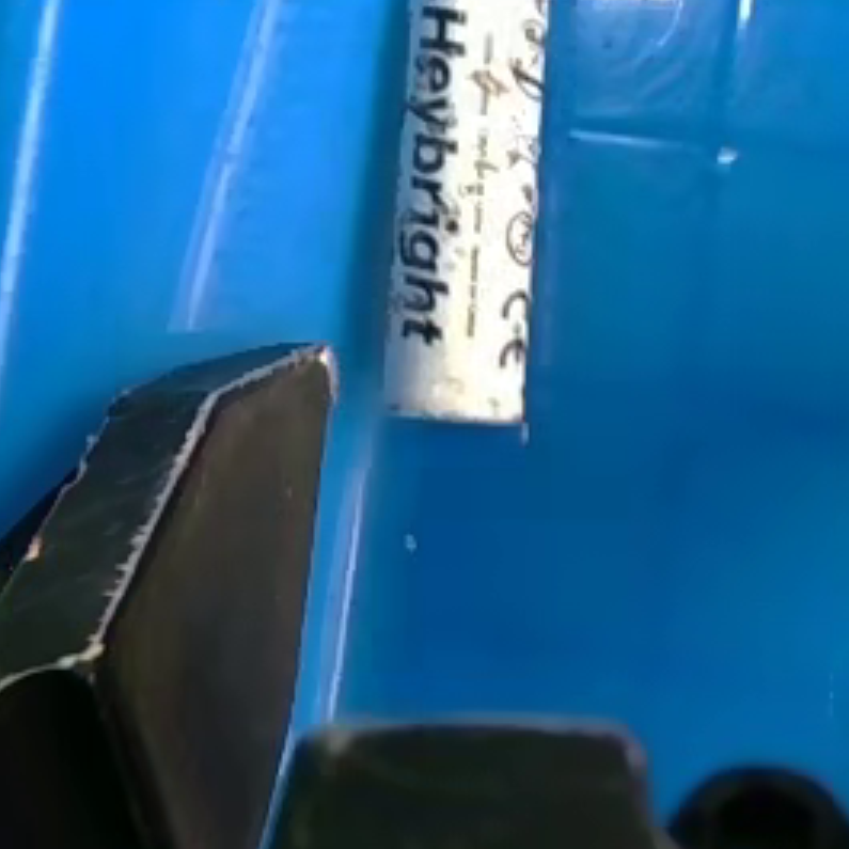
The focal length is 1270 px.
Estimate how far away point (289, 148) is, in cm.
11.2
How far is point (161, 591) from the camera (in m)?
0.066
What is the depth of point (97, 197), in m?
0.085
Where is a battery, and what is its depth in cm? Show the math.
Location: (472, 174)
Endpoints: (399, 168), (540, 177)
Apparent size = sqrt((540 - 399)^2 + (177 - 168)^2) = 141 px
Physical size: about 1.4 cm
Depth = focal length * physical size / apparent size = 1270 * 1.4 / 141 = 12.6 cm
